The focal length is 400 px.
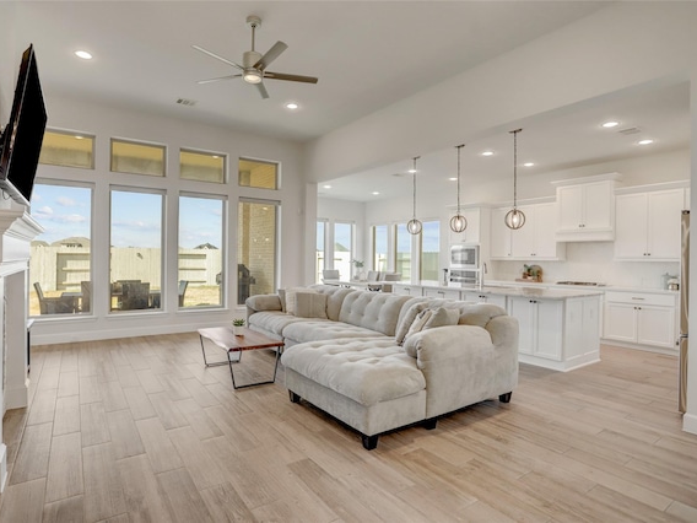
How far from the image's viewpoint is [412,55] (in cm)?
416

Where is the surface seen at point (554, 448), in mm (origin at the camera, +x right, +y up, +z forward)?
(1376, -1256, 2714)

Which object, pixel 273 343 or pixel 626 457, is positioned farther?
pixel 273 343

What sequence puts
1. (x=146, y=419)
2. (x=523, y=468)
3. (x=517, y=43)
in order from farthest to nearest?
1. (x=517, y=43)
2. (x=146, y=419)
3. (x=523, y=468)

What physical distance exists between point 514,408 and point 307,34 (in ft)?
12.8

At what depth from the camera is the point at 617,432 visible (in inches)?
119

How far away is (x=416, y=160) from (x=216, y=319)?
177 inches

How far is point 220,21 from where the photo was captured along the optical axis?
3.59m

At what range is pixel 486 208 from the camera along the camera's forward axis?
861 cm

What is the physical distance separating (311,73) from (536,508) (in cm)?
449

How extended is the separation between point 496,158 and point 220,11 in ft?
17.2

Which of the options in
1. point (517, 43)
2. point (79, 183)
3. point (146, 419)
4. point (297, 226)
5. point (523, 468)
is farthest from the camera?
point (297, 226)

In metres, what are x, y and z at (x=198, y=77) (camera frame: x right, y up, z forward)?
(-1.82, 2.22, 4.76)

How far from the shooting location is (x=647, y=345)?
19.9ft

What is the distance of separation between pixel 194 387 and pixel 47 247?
11.5ft

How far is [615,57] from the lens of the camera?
3303 millimetres

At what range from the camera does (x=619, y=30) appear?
3282 mm

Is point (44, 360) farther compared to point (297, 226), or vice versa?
point (297, 226)

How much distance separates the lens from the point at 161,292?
6.34 meters

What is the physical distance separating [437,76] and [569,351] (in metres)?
3.56

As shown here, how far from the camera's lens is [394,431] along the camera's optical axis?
294 centimetres

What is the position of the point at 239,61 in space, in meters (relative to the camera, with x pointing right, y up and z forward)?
(-1.20, 2.20, 4.36)

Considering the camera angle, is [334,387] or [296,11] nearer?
[334,387]
